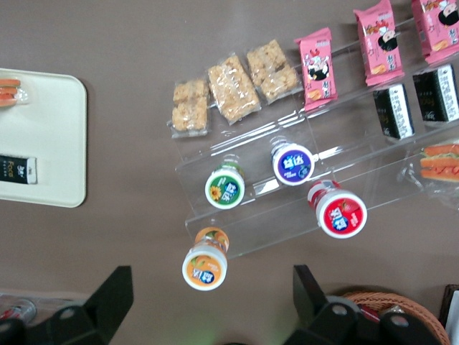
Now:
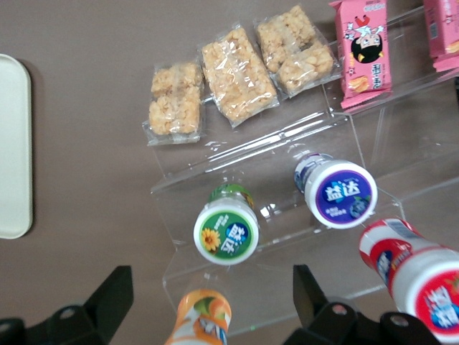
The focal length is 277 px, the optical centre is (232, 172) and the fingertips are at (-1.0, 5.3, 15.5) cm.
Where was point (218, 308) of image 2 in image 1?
[220, 236]
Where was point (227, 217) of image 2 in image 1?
[225, 179]
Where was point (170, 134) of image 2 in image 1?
[187, 129]
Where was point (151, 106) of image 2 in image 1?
[173, 110]
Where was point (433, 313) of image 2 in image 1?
[333, 222]
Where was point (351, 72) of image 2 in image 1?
[309, 87]
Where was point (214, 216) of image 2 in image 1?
[217, 178]
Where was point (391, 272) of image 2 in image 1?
[316, 204]
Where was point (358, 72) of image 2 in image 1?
[313, 87]
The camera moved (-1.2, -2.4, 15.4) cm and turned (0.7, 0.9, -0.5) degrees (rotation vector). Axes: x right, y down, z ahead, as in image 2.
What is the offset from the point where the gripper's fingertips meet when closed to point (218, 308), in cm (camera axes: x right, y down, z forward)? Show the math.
In image 1: (220, 236)
Lens distortion: small
Corrected for the turn = (220, 236) rotated by (-0.7, -0.9, 0.5) degrees = (215, 240)
Parallax in y = 240 - 308 = -68 px
Pixels from centre = 240 - 172 = 68 px
Depth = (focal length * move down - pixels from centre * move ahead) / parallax = (277 * (-2.4) - 68 * 15.4) / (-68) = (-664.8 - 1047.2) / (-68) = -1712 / (-68) = 25.2 cm
Right of the camera = (x - centre x) * depth / focal length = (218 - 232) * 25.2 / 277 = -1.3 cm
Down from the camera = (y - centre y) * depth / focal length = (308 - 172) * 25.2 / 277 = 12.4 cm
From the fingertips = (right, down, depth) - fingertips = (-1.3, 12.4, 25.2) - (-1.0, 5.3, 15.5) = (-0.3, 7.1, 9.7) cm
Between the fingers? no
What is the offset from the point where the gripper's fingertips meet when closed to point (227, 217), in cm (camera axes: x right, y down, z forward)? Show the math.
In image 1: (225, 179)
Lens distortion: small
Corrected for the turn = (225, 179) rotated by (-0.7, -0.9, 0.5) degrees = (221, 182)
Parallax in y = 182 - 217 = -35 px
Pixels from centre = 182 - 172 = 10 px
Depth = (focal length * move down - pixels from centre * move ahead) / parallax = (277 * (-2.4) - 10 * 15.4) / (-35) = (-664.8 - 154) / (-35) = -818.8 / (-35) = 23.4 cm
Right of the camera = (x - centre x) * depth / focal length = (227 - 232) * 23.4 / 277 = -0.4 cm
Down from the camera = (y - centre y) * depth / focal length = (217 - 172) * 23.4 / 277 = 3.8 cm
From the fingertips = (right, down, depth) - fingertips = (-0.4, 3.8, 23.4) - (-1.0, 5.3, 15.5) = (0.6, -1.5, 7.9) cm
Between the fingers? no
